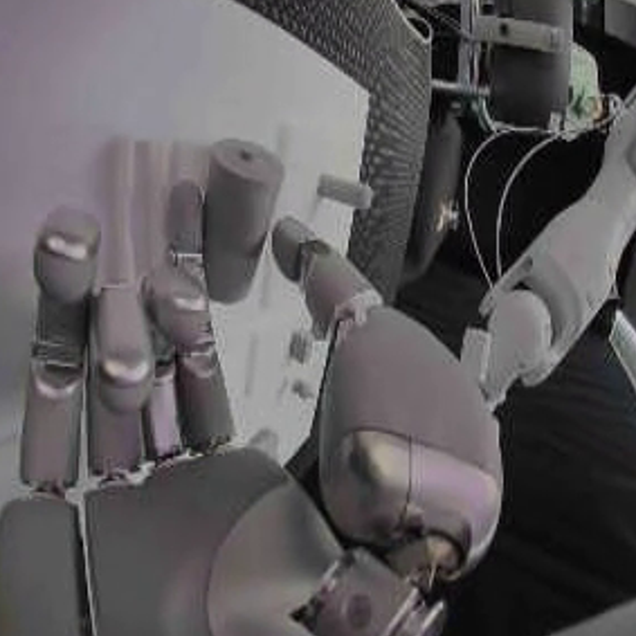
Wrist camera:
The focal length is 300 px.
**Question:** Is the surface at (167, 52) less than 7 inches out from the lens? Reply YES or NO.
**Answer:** YES

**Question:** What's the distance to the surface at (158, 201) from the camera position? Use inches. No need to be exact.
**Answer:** I'd say 5 inches.

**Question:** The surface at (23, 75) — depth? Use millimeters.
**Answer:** It's roughly 53 millimeters from the lens.

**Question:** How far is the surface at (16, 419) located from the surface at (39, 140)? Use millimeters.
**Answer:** ~99 millimeters

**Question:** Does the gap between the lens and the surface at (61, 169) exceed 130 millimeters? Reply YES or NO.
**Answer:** NO

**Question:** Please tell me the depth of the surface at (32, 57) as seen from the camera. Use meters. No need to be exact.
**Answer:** The surface at (32, 57) sits about 0.05 meters away.

